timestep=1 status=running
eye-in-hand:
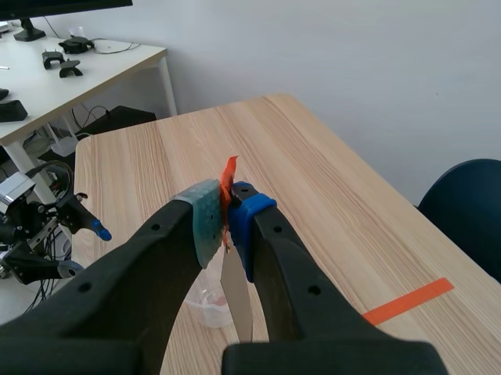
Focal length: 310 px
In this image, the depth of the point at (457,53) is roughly 0.81 m.
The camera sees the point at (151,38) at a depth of 1.22 m.
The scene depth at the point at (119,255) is 0.07 m.
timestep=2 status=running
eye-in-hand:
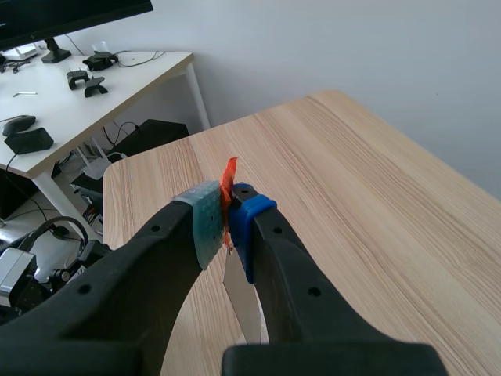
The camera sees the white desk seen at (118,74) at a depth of 1.09 m.
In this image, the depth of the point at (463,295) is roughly 0.37 m.
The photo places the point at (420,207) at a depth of 0.48 m.
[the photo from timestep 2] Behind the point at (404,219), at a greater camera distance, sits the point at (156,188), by 0.14 m.
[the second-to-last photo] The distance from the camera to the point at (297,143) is 0.73 m.
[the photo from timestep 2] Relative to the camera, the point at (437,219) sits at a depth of 0.46 m.
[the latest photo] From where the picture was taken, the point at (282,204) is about 0.53 m away.
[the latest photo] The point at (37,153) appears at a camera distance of 0.78 m.
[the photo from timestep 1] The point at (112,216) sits 0.58 m from the camera.
